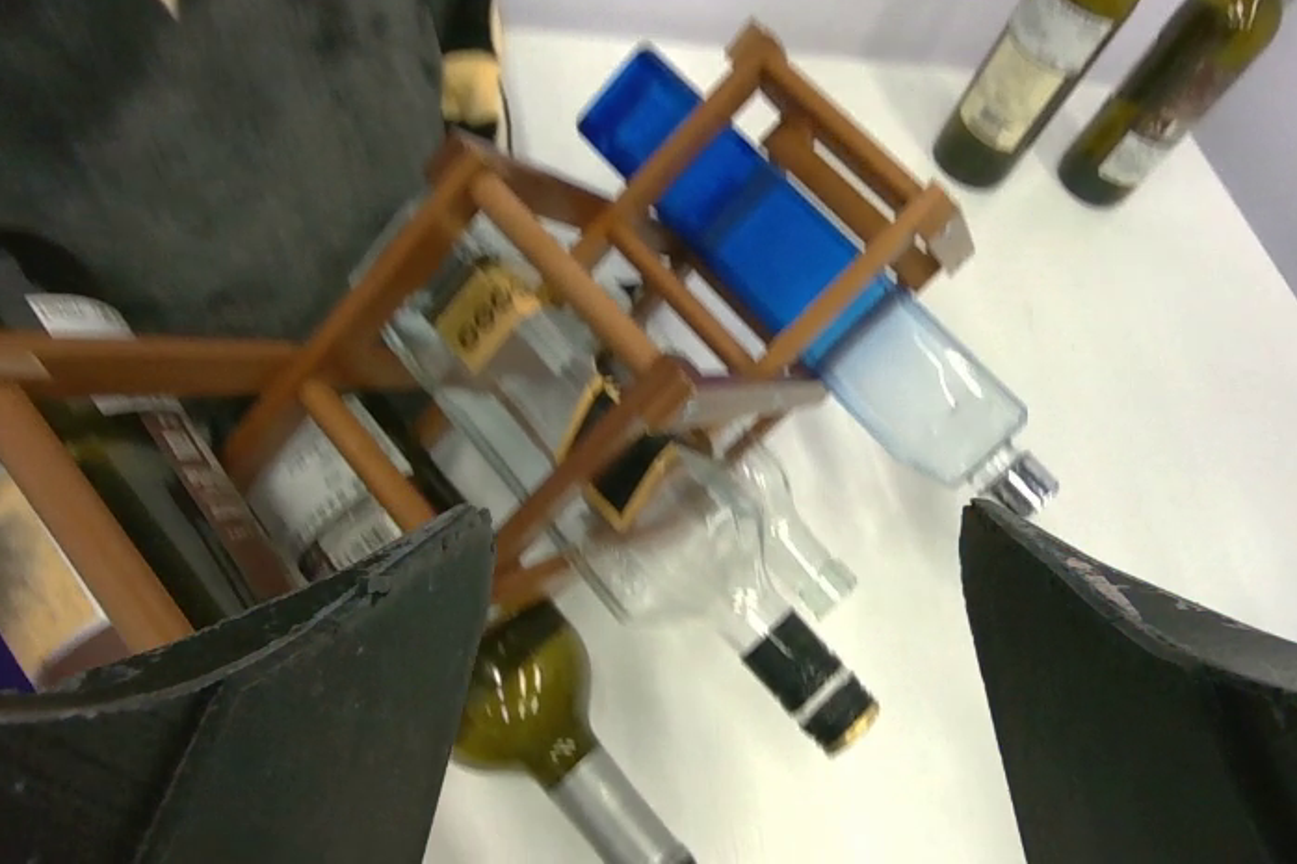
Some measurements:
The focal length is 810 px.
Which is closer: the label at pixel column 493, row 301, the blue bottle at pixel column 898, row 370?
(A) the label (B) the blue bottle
(A)

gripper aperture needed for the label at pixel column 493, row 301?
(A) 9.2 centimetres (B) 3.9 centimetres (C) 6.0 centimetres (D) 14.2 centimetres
(B)

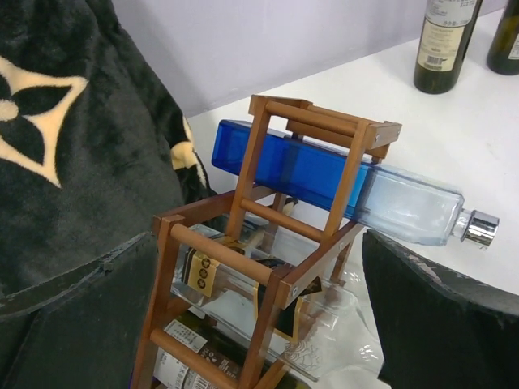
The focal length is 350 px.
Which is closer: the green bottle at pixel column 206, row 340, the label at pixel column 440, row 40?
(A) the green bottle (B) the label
(A)

